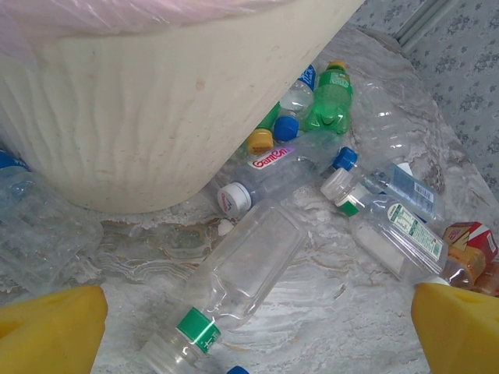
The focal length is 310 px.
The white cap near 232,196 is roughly 3.2 cm across.
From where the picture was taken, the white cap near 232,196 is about 29.0 cm away.
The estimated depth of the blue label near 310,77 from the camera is 41.2 cm.
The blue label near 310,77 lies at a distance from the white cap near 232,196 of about 22.1 cm.
